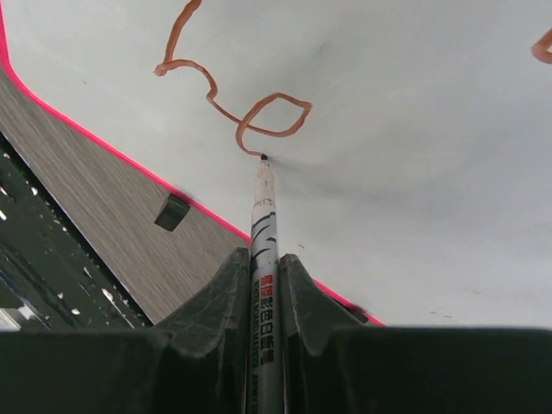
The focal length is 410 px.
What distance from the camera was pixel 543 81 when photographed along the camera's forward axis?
10.6 centimetres

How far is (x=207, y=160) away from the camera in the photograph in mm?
205

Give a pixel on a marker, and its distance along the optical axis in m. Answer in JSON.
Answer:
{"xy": [263, 226], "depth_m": 0.148}

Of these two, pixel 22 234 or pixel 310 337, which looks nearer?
pixel 310 337

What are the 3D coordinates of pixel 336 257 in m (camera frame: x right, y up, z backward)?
(0.034, -0.029, -0.235)

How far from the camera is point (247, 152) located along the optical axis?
187 millimetres

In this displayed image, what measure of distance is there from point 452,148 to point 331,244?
0.10 m

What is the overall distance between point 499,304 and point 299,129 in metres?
0.14

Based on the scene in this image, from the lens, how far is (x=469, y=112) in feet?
0.40

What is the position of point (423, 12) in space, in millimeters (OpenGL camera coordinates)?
(38, 50, -104)

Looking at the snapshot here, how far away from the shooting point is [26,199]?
10.58 inches

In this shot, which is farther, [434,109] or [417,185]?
[417,185]

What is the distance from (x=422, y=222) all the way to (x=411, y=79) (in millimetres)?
73

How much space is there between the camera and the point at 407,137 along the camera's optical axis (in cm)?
14.1

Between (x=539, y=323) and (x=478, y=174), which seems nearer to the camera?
(x=478, y=174)

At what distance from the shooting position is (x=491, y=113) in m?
0.12

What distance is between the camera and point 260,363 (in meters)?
0.10

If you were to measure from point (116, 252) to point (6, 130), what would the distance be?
10.4 centimetres
